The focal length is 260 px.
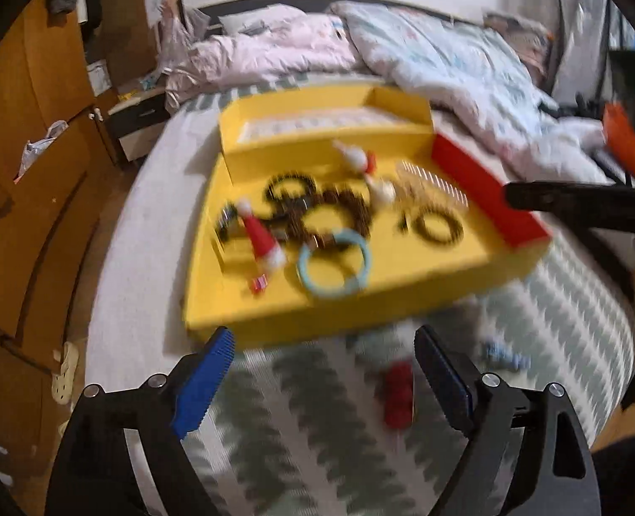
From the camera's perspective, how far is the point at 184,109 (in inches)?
25.66

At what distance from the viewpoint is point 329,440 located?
0.155 metres

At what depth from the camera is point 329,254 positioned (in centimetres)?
24.6

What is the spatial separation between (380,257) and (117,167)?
167.7 cm

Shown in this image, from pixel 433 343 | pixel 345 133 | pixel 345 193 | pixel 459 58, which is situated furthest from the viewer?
pixel 459 58

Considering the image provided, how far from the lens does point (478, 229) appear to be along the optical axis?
255mm

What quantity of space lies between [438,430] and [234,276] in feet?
0.741

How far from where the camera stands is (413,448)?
0.476ft

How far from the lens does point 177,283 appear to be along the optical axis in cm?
23.2

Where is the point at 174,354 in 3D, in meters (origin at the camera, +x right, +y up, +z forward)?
(-0.123, -0.083, 0.188)

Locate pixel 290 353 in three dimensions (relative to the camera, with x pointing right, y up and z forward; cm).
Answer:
(-2.2, -7.7, 19.9)

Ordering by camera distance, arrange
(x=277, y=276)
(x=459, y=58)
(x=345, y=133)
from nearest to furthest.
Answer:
1. (x=277, y=276)
2. (x=345, y=133)
3. (x=459, y=58)

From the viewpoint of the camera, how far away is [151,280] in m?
0.238

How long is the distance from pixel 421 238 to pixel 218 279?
0.667 ft

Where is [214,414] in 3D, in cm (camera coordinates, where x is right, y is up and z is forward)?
(-8.0, -12.1, 16.2)

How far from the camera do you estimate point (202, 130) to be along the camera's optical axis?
1.509 feet

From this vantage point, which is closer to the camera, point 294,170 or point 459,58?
point 294,170

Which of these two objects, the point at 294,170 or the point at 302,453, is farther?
the point at 294,170

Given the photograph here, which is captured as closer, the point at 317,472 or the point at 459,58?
the point at 317,472

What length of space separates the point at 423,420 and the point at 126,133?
1678 mm

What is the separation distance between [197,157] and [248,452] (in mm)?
420

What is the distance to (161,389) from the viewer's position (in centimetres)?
6.5

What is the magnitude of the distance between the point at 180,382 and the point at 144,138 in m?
1.568
